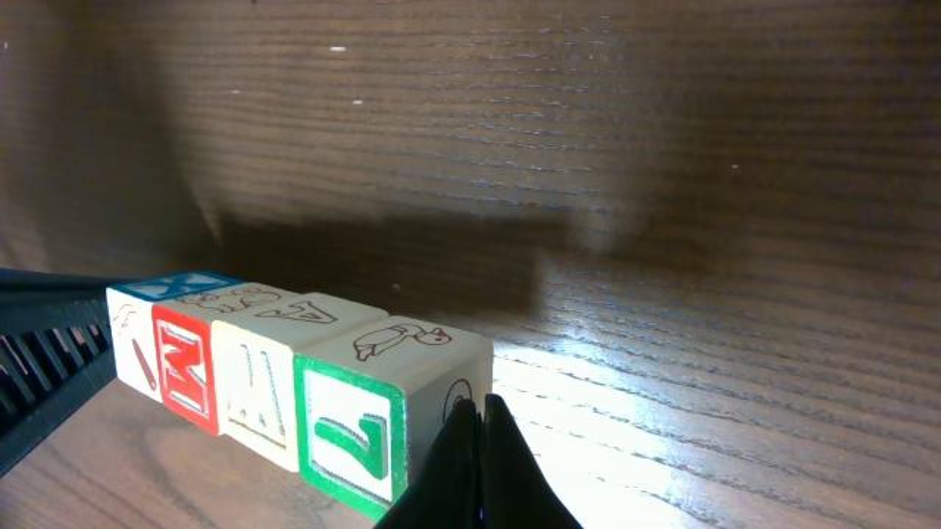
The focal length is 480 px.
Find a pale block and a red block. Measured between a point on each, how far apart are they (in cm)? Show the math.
Pale block: at (259, 338), depth ≈ 10.2 cm
Red block: at (181, 331), depth ≈ 12.0 cm
Gap across the image ≈ 2.8 cm
Depth gap = 12.0 − 10.2 = 1.8 cm
Total distance = √(gap across the image² + depth gap²) = √(2.8² + 1.8²) = 3.3 cm
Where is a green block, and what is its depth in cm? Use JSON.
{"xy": [350, 404], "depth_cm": 8.8}
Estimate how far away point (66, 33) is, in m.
0.19
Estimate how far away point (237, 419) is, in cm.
11.0
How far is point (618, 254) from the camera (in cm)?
12.6
